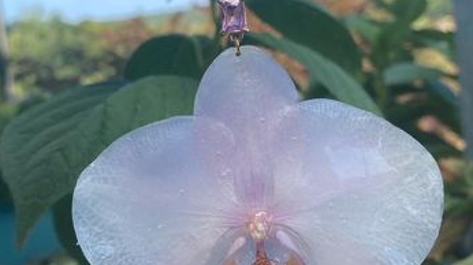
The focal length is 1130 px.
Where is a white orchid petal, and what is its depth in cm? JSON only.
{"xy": [356, 196], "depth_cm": 27.0}
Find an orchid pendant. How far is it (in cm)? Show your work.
Location: (259, 216)
Endpoints: (78, 232), (439, 202)
Apparent size = sqrt((439 - 78)**2 + (232 - 202)**2) = 362 px
Actual size ~ 8.7 cm
Depth = focal length * actual size / apparent size = 1130 * 8.7 / 362 = 27.2 cm
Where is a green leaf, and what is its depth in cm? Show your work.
Location: (78, 137)
Endpoints: (7, 182), (190, 79)
Apparent size = sqrt((190 - 7)**2 + (182 - 79)**2) = 210 px
Actual size ~ 6.4 cm
Depth = focal length * actual size / apparent size = 1130 * 6.4 / 210 = 34.4 cm
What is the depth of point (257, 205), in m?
0.271
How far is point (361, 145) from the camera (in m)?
0.268
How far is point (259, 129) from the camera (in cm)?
27.2
